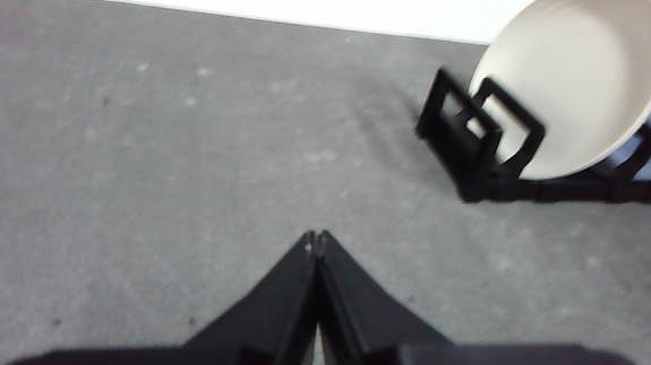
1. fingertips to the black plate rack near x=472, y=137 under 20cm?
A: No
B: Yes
A
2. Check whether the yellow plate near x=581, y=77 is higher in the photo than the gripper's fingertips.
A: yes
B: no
A
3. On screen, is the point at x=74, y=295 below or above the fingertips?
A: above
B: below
B
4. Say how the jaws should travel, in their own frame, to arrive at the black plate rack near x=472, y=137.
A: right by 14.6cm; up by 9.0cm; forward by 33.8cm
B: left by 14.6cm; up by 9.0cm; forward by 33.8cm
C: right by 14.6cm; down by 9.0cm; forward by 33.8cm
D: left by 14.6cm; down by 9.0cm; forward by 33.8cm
C
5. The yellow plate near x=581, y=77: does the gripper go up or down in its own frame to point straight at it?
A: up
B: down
B
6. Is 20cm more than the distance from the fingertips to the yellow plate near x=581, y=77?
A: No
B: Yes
A
